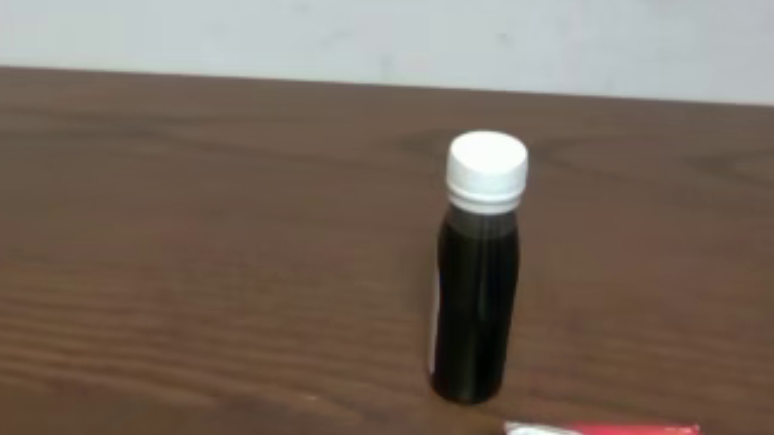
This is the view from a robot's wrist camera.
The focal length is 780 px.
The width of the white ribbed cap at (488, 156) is 1 inch.
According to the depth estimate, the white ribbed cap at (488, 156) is 11 inches from the camera.
